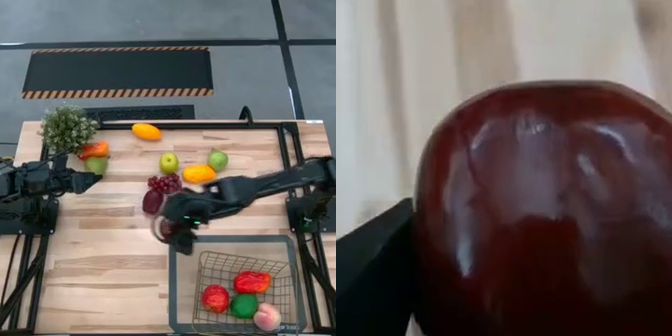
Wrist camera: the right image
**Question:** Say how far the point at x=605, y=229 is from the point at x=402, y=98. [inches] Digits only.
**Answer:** 11.4

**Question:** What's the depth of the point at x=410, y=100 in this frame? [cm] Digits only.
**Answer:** 34.0

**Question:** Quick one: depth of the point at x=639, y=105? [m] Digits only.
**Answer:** 0.085

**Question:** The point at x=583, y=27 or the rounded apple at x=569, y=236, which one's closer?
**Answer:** rounded apple at x=569, y=236

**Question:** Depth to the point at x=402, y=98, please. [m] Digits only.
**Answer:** 0.341

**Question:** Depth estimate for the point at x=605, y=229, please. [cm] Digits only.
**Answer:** 7.5

